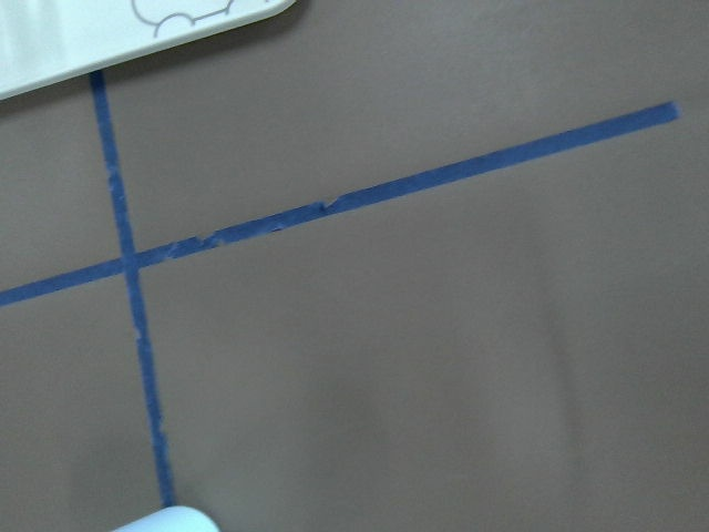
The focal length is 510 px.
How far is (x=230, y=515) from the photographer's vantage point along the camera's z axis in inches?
11.77

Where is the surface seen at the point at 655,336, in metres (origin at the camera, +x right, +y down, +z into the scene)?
(0.154, 0.037, 0.263)

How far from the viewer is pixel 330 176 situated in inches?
11.82

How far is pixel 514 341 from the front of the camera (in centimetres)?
27.6

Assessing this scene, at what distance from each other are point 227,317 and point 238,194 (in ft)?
0.244

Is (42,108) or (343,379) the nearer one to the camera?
(343,379)

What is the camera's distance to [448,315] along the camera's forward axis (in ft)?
0.929

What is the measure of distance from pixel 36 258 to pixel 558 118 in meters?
0.333

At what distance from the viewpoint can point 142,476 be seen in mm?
311

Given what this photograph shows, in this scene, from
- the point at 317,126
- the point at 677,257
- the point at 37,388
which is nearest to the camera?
the point at 677,257

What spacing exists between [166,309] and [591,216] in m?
0.250

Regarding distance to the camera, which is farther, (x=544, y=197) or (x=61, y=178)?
(x=61, y=178)

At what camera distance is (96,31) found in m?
0.336

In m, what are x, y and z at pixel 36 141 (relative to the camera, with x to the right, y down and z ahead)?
(-0.213, -0.082, 0.340)

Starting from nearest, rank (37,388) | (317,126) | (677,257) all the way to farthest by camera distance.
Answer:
(677,257), (317,126), (37,388)

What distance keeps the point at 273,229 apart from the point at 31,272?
167 millimetres

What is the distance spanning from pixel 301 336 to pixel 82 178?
0.178 metres

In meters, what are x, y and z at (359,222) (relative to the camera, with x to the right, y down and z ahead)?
(0.002, -0.024, 0.295)

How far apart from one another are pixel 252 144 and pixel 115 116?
0.096m

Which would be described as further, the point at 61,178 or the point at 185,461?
the point at 61,178

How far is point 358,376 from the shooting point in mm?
290

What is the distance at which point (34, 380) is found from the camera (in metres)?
0.329

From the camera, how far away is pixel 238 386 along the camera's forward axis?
0.303 meters
